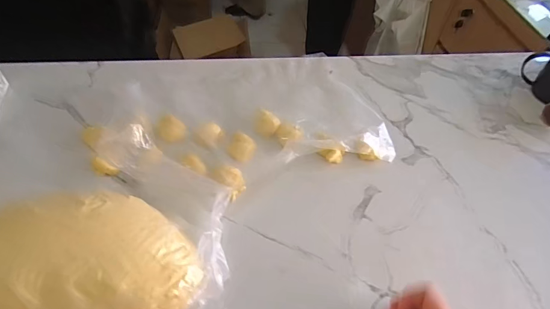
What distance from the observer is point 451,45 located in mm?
1104

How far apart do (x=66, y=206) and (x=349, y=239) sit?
0.344 meters

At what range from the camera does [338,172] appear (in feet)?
1.783

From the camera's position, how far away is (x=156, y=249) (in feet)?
1.301

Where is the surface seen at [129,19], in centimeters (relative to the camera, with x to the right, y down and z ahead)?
(-53.1, -49.4, 132.9)

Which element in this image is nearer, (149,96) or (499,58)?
(149,96)

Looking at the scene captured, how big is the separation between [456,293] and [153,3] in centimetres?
184.3

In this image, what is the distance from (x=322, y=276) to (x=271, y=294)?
0.066 meters

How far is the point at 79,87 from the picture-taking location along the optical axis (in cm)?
60.2

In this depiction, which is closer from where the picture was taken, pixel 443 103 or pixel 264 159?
pixel 264 159

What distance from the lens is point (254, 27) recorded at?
206.9 cm

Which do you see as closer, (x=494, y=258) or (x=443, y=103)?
(x=494, y=258)

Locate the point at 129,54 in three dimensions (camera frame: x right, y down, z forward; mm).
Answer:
(-554, -380, 1381)

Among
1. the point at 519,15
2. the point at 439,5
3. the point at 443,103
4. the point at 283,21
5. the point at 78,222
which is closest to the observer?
the point at 78,222

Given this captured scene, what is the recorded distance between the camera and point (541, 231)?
49.5cm

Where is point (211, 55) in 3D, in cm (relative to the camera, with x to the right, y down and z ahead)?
(-26.4, -41.4, 151.2)

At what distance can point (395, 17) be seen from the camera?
50.57 inches

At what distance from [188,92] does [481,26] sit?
845mm

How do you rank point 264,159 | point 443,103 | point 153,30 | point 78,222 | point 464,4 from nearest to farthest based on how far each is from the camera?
point 78,222
point 264,159
point 443,103
point 464,4
point 153,30

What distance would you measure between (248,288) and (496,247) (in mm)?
327

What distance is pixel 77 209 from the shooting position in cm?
40.8

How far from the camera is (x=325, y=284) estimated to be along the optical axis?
43.4 cm

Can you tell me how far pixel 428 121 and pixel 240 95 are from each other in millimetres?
323
